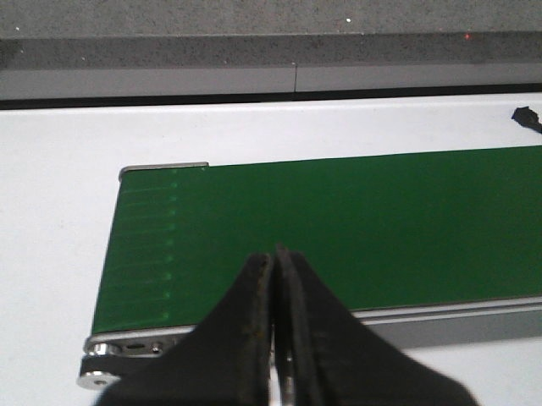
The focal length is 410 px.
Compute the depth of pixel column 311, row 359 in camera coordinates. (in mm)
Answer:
69mm
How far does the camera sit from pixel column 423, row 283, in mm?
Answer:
299mm
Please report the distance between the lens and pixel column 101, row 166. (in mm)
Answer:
474mm
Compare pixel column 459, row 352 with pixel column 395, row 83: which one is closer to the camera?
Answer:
Pixel column 459, row 352
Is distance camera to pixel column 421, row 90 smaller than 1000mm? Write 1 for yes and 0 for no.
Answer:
1
